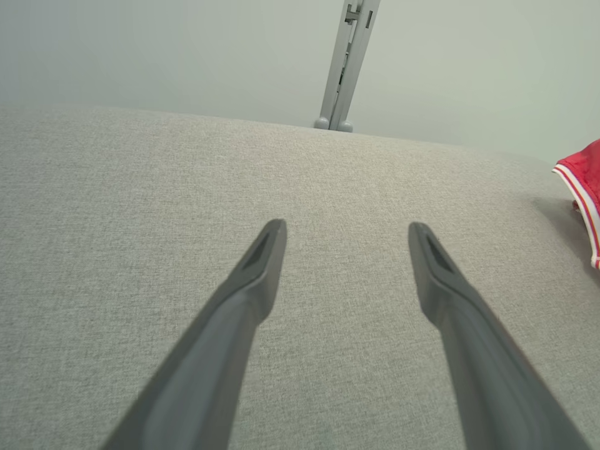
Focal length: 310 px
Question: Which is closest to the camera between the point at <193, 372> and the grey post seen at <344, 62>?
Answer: point at <193, 372>

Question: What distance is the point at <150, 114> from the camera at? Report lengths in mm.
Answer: 400

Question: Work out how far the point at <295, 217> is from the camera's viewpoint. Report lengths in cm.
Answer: 28.1

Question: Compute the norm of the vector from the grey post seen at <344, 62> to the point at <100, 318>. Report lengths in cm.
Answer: 71.8

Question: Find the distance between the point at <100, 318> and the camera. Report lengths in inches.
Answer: 7.7

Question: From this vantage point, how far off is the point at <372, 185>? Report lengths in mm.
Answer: 341

